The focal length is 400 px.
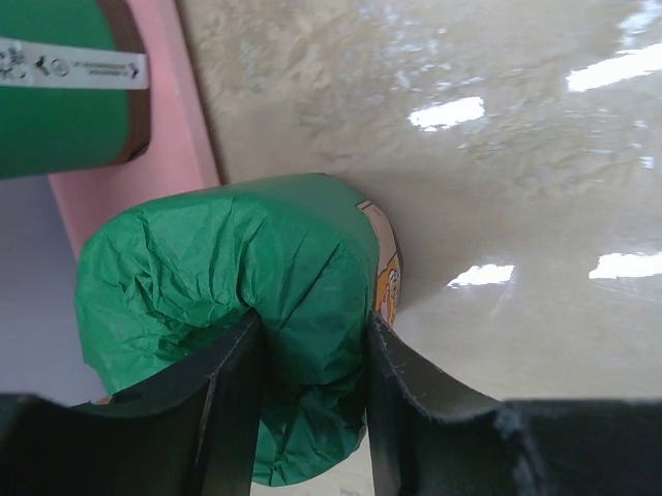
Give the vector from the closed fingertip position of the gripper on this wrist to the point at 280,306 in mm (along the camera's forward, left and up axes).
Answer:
(-25, 9, 8)

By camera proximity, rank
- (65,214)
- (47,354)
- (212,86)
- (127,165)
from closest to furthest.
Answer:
(212,86), (127,165), (65,214), (47,354)

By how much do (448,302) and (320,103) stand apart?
134mm

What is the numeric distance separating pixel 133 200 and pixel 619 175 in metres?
0.297

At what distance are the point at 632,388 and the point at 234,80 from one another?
279mm

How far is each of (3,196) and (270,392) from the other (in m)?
0.399

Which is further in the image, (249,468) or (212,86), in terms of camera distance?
(212,86)

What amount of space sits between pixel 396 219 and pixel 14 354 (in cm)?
39.0

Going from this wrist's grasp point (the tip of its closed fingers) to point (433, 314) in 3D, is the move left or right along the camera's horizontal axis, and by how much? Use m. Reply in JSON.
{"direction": "right", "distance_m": 0.063}

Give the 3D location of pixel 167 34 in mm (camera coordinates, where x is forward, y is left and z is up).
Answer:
(242, 103, 131)

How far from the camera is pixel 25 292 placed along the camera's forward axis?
0.390 metres

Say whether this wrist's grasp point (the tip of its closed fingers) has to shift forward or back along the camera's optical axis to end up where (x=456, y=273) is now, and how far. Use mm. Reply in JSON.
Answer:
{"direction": "forward", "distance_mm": 70}

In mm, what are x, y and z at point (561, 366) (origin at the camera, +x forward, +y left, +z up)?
(204, -114, -59)

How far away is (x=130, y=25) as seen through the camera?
0.239 meters

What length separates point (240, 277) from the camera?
0.409 ft

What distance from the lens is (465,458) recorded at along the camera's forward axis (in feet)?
0.139

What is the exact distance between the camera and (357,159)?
0.229 meters

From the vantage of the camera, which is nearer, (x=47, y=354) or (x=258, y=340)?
(x=258, y=340)

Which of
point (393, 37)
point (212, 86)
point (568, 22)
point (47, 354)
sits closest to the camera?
point (568, 22)

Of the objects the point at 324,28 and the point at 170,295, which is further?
the point at 324,28

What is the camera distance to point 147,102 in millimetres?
252

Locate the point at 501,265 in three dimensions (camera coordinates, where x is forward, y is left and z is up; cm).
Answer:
(20.6, -8.4, -0.7)

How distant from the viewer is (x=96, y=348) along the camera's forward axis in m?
0.138

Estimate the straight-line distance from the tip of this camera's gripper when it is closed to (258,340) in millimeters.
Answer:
33

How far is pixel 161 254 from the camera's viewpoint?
131 millimetres

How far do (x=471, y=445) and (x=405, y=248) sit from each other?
191mm

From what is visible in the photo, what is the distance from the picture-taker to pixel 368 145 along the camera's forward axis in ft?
0.733
